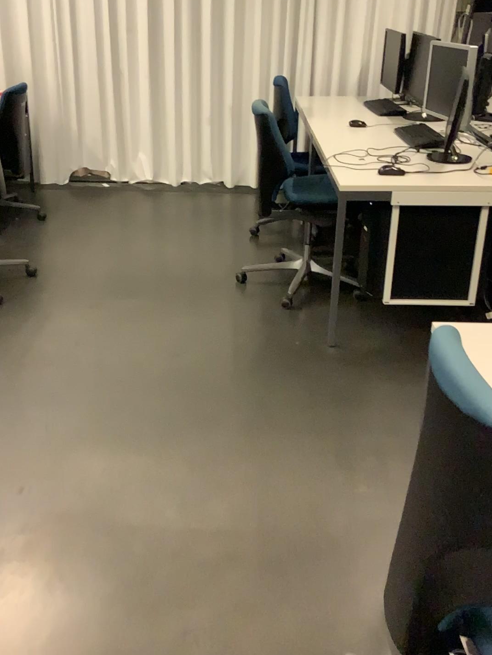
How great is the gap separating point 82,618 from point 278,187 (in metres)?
2.29

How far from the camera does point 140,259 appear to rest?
13.6ft

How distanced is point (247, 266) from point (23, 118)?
185cm

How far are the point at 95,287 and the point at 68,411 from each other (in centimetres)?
117

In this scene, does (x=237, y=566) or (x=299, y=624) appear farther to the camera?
(x=237, y=566)

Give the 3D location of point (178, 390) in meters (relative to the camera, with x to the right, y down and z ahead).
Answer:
(-0.26, 0.25, 2.89)

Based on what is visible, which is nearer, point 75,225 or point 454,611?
point 454,611

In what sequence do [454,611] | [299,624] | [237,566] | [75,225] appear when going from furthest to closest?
[75,225]
[237,566]
[299,624]
[454,611]

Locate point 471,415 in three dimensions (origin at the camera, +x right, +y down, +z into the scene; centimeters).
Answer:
(32, 12, 108)

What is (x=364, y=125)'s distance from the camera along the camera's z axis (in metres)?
4.03

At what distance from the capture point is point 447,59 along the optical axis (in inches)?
144

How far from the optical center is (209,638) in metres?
1.84

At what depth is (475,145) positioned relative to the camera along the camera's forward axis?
3649 millimetres

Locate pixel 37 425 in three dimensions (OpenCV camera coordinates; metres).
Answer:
(-0.75, 0.35, 2.62)

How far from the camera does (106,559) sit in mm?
2063

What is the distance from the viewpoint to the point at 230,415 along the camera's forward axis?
2.75 m

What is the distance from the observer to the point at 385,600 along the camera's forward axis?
1.44 metres

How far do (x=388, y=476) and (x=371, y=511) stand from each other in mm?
177

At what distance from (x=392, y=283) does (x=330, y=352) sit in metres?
0.40

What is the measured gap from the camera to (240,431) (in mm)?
2646

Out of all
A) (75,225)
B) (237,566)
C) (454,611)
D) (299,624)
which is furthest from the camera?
(75,225)

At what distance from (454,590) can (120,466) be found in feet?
4.65
